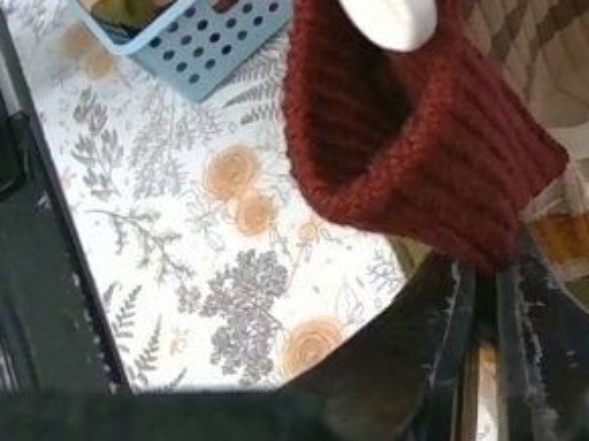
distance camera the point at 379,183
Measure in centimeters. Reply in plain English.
The z-distance from the camera to the point at 379,183 is 10.2 centimetres.
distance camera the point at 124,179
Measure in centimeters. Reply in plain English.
The z-distance from the camera to the point at 124,179 is 65.1 centimetres.
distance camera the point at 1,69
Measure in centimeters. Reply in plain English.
The z-distance from the camera to the point at 1,69 is 76.6 centimetres.
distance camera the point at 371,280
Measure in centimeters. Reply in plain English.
The z-distance from the camera to the point at 371,280 is 52.4 centimetres.
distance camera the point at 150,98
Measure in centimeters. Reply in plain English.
The z-distance from the camera to the point at 150,98 is 67.4 centimetres.
